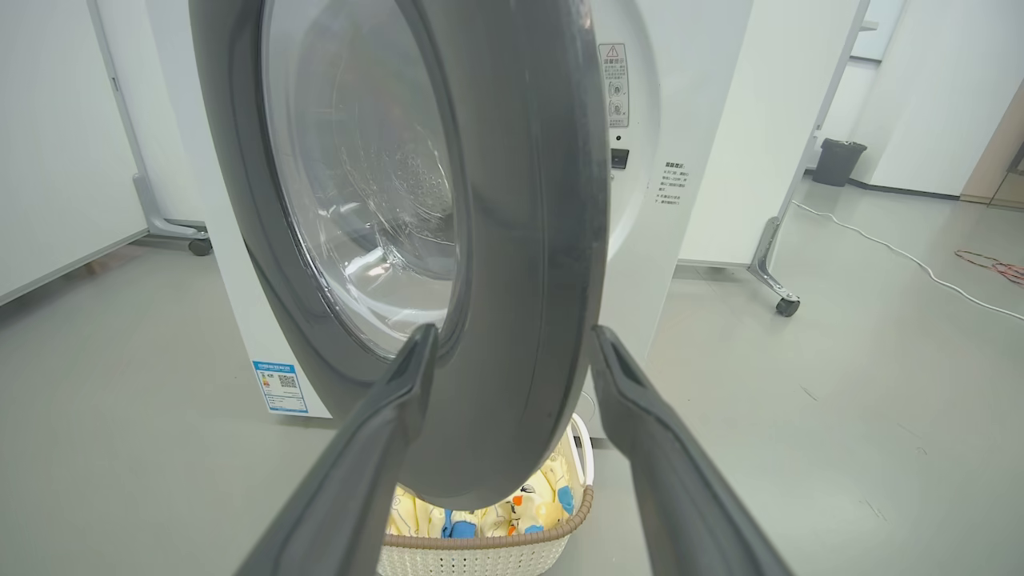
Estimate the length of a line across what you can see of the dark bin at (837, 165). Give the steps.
True span: about 27.9 cm
Edges: (832, 186), (845, 141)
Span in the image = sqrt((845 - 832)^2 + (186 - 141)^2) = 47 px
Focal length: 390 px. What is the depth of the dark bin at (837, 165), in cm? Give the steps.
Depth = focal length * true span / span in the image = 390 * 27.9 / 47 = 231.5 cm
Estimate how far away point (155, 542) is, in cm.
47.2
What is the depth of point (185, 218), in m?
1.15
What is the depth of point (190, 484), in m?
0.54
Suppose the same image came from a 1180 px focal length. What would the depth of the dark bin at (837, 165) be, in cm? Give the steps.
Depth = focal length * true span / span in the image = 1180 * 27.9 / 47 = 700.5 cm
